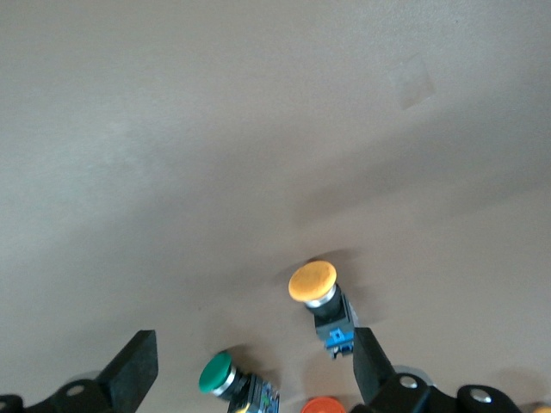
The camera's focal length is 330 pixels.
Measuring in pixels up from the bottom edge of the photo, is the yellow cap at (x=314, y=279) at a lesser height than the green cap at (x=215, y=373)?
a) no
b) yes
a
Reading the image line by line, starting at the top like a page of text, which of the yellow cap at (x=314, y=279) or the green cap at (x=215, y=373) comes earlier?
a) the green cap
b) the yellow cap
b
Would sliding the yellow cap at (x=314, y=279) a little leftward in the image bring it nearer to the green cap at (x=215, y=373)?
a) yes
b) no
a
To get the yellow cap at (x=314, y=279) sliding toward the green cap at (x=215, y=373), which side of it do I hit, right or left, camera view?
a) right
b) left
a
